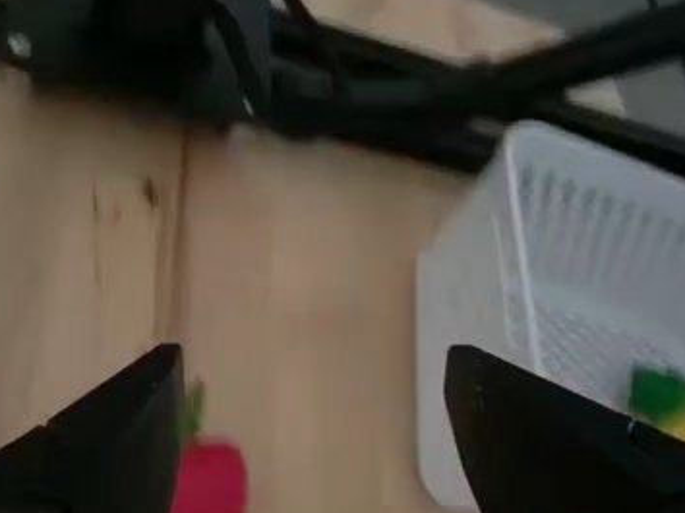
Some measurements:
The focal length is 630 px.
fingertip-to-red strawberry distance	11 centimeters
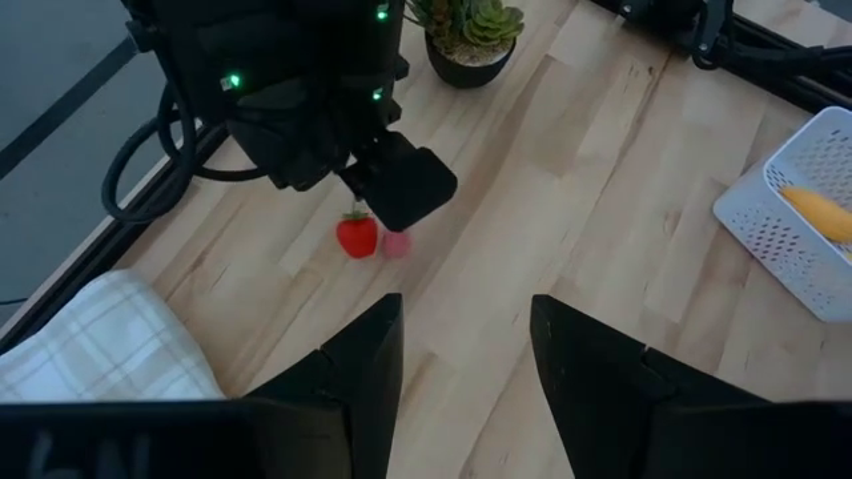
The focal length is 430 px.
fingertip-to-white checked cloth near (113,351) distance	36 centimeters
